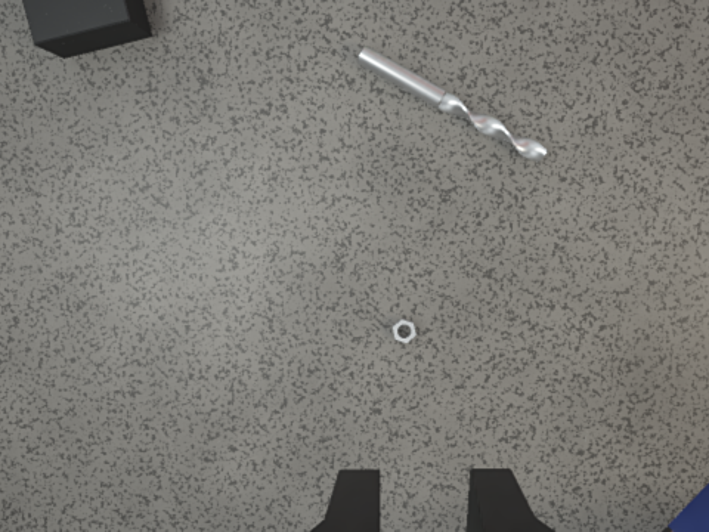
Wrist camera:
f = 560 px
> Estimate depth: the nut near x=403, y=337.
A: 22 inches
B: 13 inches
B
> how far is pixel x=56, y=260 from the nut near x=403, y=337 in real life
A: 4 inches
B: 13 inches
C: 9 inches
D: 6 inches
C
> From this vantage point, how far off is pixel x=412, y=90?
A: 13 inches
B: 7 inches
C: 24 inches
A
